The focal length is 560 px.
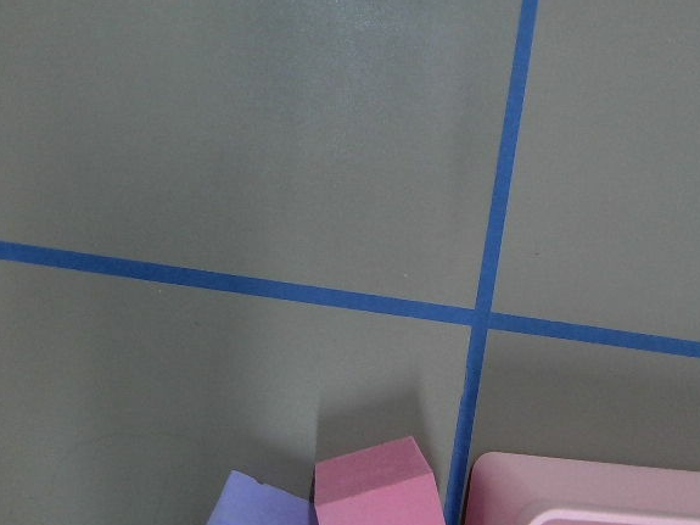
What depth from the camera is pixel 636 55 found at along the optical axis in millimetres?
333

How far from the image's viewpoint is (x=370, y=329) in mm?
326

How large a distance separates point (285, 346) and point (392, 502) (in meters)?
0.104

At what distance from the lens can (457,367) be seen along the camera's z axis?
330 millimetres

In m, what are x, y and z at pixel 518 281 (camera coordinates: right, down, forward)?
(0.100, 0.012, 0.332)

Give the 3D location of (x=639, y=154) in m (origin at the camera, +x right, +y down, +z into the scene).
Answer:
(0.175, -0.065, 0.335)

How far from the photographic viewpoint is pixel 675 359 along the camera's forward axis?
0.339 meters

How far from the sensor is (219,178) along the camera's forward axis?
0.319m

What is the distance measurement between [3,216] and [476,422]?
29.2 centimetres

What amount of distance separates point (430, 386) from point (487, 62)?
19.3cm

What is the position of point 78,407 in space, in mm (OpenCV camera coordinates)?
(-151, 81, 317)

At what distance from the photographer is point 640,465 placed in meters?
0.340

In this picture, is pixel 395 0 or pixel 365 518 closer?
pixel 365 518

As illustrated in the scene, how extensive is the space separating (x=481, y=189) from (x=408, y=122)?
0.058m

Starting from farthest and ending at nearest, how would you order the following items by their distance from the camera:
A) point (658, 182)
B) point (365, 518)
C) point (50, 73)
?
point (658, 182) → point (50, 73) → point (365, 518)

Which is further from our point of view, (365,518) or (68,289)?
(68,289)

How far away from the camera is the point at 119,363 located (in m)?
0.318

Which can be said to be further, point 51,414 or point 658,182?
point 658,182

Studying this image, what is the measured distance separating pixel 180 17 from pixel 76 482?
0.875ft

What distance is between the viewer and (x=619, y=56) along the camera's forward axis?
333 mm

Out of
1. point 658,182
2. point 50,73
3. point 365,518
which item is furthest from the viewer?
point 658,182

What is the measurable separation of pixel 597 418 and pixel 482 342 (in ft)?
0.282

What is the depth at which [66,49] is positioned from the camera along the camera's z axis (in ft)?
1.026
